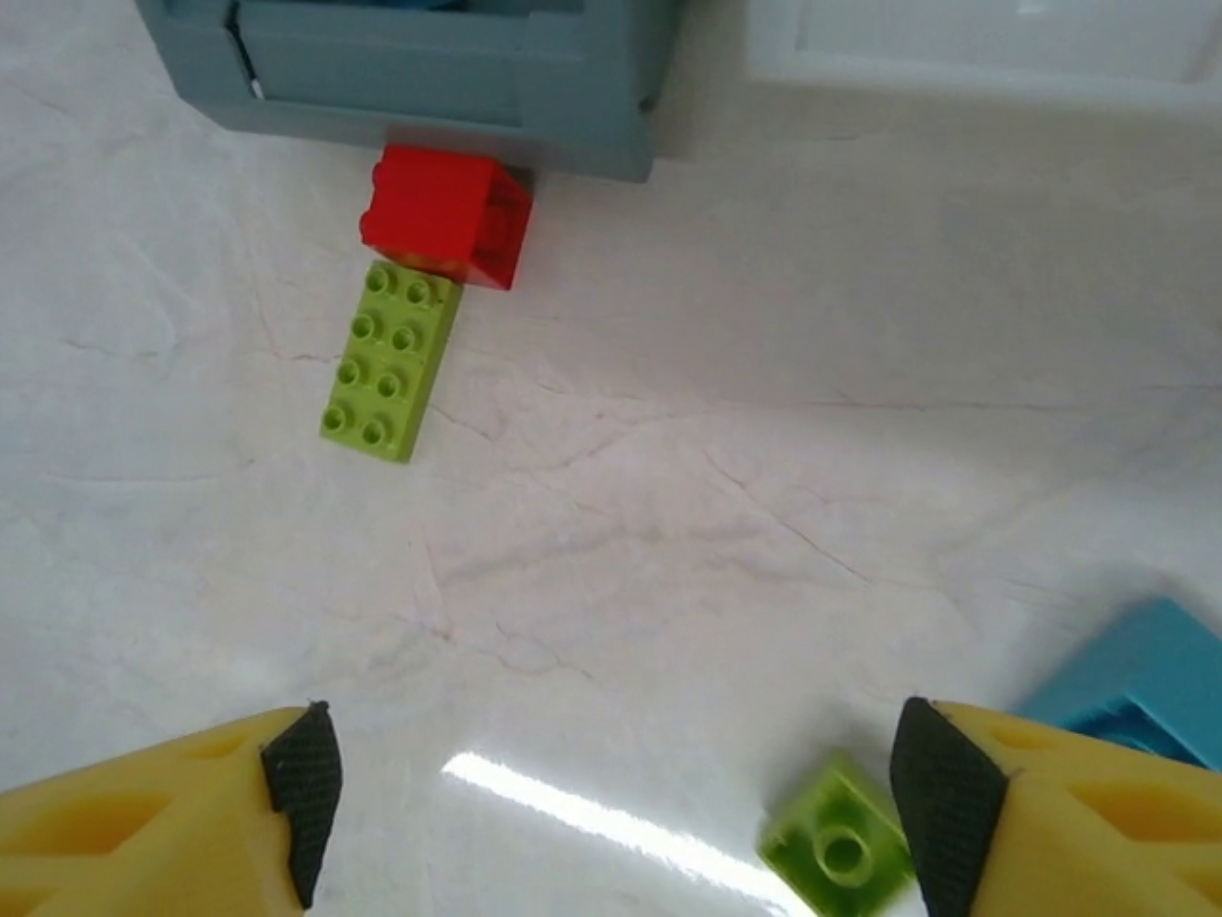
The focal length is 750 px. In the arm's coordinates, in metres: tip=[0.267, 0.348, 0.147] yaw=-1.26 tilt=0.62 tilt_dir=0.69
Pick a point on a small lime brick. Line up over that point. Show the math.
Small lime brick: pixel (837, 841)
Going straight down, the gripper lands at: (730, 626)
Error right in the picture ≈ 0.028 m
Error up in the picture ≈ -0.053 m
Picture right, in the arm's axes = (cos(yaw), sin(yaw)) = (cos(-1.26), sin(-1.26)) = (0.306, -0.952)
Picture up, in the arm's axes = (-sin(yaw), cos(yaw)) = (0.952, 0.306)
Move = error right × picture right + error up × picture up = 0.028 × (0.306, -0.952) + (-0.053) × (0.952, 0.306) = (-0.042, -0.043) m
Target = tip + move = (0.267, 0.348) + (-0.042, -0.043) = (0.225, 0.305) m
Distance to move = √((-0.042)² + (-0.043)²) = 0.060 m
Lined up to begin with (within 0.02 m)? 0.060 ≥ 0.02, so no
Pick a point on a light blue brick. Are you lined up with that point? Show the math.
Light blue brick: pixel (1137, 684)
Going straight down, the gripper lands at: (730, 626)
Error right in the picture ≈ 0.092 m
Error up in the picture ≈ -0.008 m
Picture right, in the arm's axes = (cos(yaw), sin(yaw)) = (cos(-1.26), sin(-1.26)) = (0.306, -0.952)
Picture up, in the arm's axes = (-sin(yaw), cos(yaw)) = (0.952, 0.306)
Move = error right × picture right + error up × picture up = 0.092 × (0.306, -0.952) + (-0.008) × (0.952, 0.306) = (0.021, -0.090) m
Target = tip + move = (0.267, 0.348) + (0.021, -0.090) = (0.288, 0.258) m
Distance to move = √(0.021² + (-0.090)²) = 0.092 m
Lined up (within 0.02 m)? 0.092 ≥ 0.02, so no
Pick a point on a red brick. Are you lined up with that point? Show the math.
Red brick: pixel (445, 214)
Going straight down, the gripper lands at: (730, 626)
Error right in the picture ≈ -0.076 m
Error up in the picture ≈ 0.123 m
Picture right, in the arm's axes = (cos(yaw), sin(yaw)) = (cos(-1.26), sin(-1.26)) = (0.306, -0.952)
Picture up, in the arm's axes = (-sin(yaw), cos(yaw)) = (0.952, 0.306)
Move = error right × picture right + error up × picture up = -0.076 × (0.306, -0.952) + 0.123 × (0.952, 0.306) = (0.094, 0.110) m
Target = tip + move = (0.267, 0.348) + (0.094, 0.110) = (0.361, 0.458) m
Distance to move = √(0.094² + 0.110²) = 0.145 m
Lined up (within 0.02 m)? 0.145 ≥ 0.02, so no
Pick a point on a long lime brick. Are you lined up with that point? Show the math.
Long lime brick: pixel (394, 360)
Going straight down, the gripper lands at: (730, 626)
Error right in the picture ≈ -0.107 m
Error up in the picture ≈ 0.087 m
Picture right, in the arm's axes = (cos(yaw), sin(yaw)) = (cos(-1.26), sin(-1.26)) = (0.306, -0.952)
Picture up, in the arm's axes = (-sin(yaw), cos(yaw)) = (0.952, 0.306)
Move = error right × picture right + error up × picture up = -0.107 × (0.306, -0.952) + 0.087 × (0.952, 0.306) = (0.050, 0.128) m
Target = tip + move = (0.267, 0.348) + (0.050, 0.128) = (0.317, 0.476) m
Distance to move = √(0.050² + 0.128²) = 0.137 m
Lined up (within 0.02 m)? 0.137 ≥ 0.02, so no
